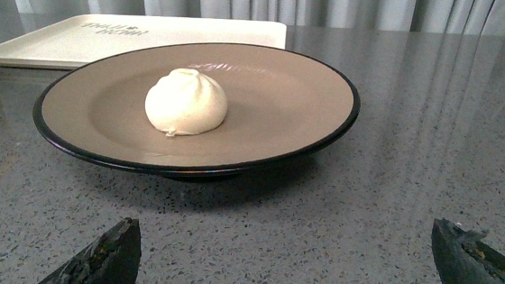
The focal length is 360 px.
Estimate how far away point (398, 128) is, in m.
0.315
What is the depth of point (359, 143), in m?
0.289
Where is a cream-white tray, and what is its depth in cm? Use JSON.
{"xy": [81, 40], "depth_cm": 56.9}
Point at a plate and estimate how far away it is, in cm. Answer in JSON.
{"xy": [294, 104], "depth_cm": 28.0}
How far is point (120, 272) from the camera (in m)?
0.087
